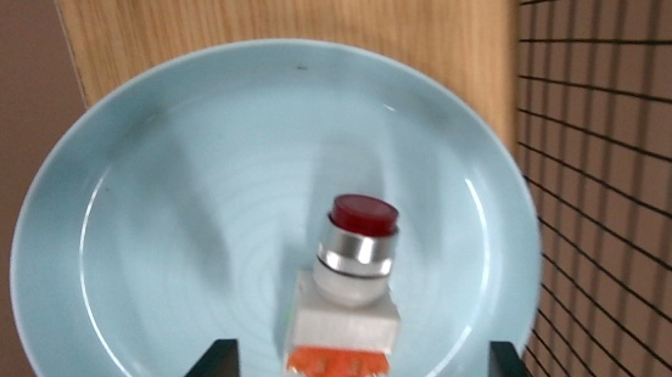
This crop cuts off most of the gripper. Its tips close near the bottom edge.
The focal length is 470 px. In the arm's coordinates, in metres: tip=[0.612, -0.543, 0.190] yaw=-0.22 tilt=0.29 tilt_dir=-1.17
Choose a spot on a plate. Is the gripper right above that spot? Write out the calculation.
Plate: pixel (174, 212)
Going straight down, the gripper lands at: (362, 364)
Gap right in the picture ≈ -0.063 m
Gap up in the picture ≈ 0.053 m
Picture right, in the arm's axes = (cos(yaw), sin(yaw)) = (cos(-0.22), sin(-0.22)) = (0.976, -0.218)
Picture up, in the arm's axes = (-sin(yaw), cos(yaw)) = (0.218, 0.976)
Move = gap right · picture right + gap up · picture up = -0.063 · (0.976, -0.218) + 0.053 · (0.218, 0.976) = (-0.050, 0.065) m
Goal = tip + move = (0.612, -0.543) + (-0.050, 0.065) = (0.562, -0.478) m
Distance to move = √((-0.050)² + 0.065²) = 0.082 m
Lined up (within 0.02 m)? 0.082 ≥ 0.02, so no
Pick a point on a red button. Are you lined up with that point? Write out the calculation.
Red button: pixel (358, 213)
Going straight down, the gripper lands at: (362, 364)
Gap right in the picture ≈ 0.002 m
Gap up in the picture ≈ 0.055 m
Picture right, in the arm's axes = (cos(yaw), sin(yaw)) = (cos(-0.22), sin(-0.22)) = (0.976, -0.218)
Picture up, in the arm's axes = (-sin(yaw), cos(yaw)) = (0.218, 0.976)
Move = gap right · picture right + gap up · picture up = 0.002 · (0.976, -0.218) + 0.055 · (0.218, 0.976) = (0.014, 0.053) m
Goal = tip + move = (0.612, -0.543) + (0.014, 0.053) = (0.626, -0.490) m
Distance to move = √(0.014² + 0.053²) = 0.055 m
Lined up (within 0.02 m)? 0.055 ≥ 0.02, so no
